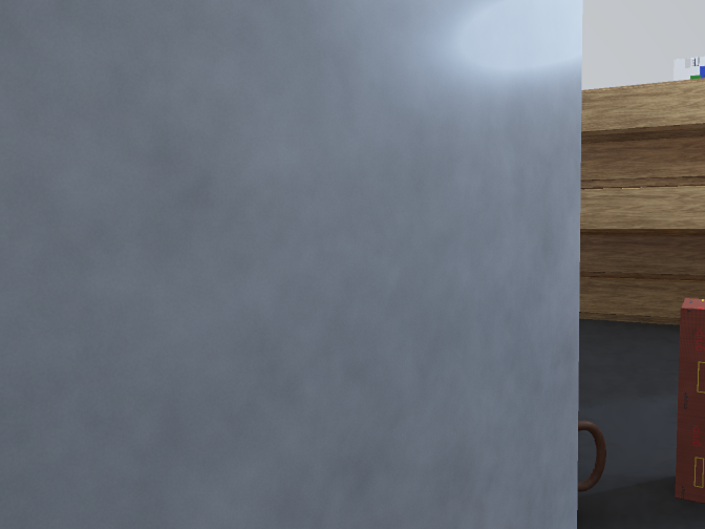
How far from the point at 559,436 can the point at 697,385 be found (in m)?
0.263

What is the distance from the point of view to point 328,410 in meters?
0.307

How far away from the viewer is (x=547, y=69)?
46.5 centimetres

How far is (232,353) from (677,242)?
1465 mm

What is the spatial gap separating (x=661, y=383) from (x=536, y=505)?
0.737 metres

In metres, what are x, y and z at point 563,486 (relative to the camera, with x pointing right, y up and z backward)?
(0.175, -0.184, -0.530)

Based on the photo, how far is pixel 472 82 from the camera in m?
0.390

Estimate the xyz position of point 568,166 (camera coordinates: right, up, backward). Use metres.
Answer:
(0.169, 0.077, -0.502)

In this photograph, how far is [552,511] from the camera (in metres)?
0.515

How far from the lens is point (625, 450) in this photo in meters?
0.839

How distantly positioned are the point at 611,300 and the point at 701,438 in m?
0.971

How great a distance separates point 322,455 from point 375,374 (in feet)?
0.167

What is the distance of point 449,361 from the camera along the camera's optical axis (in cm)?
38.7

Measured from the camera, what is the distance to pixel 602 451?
0.680 metres

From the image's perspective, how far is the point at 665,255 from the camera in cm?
149.9

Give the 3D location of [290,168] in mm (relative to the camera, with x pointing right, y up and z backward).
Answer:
(-28, 42, -280)

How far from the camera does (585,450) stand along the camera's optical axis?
843 millimetres
